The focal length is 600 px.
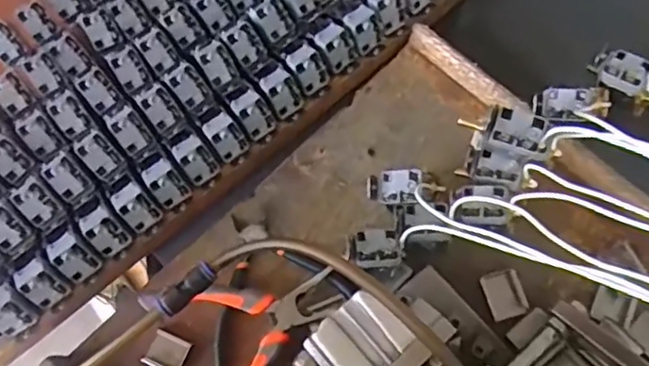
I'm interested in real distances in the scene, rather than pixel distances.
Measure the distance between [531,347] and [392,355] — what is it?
4.06 inches

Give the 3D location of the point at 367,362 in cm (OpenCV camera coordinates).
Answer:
(2.5, 10.4, 34.9)

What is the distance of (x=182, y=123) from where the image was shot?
1.548 ft

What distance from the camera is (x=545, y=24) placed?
569 millimetres

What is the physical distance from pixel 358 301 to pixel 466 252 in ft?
0.438

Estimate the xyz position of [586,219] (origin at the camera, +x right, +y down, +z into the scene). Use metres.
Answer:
(0.198, 0.027, 0.456)

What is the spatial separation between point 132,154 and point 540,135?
293 mm

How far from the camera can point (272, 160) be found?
49.2 cm

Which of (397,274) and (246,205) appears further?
(246,205)

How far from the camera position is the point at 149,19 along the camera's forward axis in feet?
1.669

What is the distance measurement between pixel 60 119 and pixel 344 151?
8.82 inches

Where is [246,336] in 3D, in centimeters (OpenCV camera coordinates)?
(-5.7, 11.3, 44.4)

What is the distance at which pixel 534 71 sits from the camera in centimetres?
57.1

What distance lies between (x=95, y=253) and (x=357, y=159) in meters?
0.212

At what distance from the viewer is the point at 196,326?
1.494 feet

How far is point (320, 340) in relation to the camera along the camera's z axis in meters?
0.358

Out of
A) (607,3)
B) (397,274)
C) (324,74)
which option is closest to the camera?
(397,274)

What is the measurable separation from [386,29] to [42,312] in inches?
13.43

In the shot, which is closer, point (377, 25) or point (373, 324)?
point (373, 324)

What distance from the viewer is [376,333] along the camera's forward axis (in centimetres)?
35.6

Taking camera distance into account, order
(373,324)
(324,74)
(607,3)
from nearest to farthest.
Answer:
(373,324) → (324,74) → (607,3)

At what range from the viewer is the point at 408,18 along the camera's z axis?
0.500m

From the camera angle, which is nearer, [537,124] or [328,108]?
[537,124]
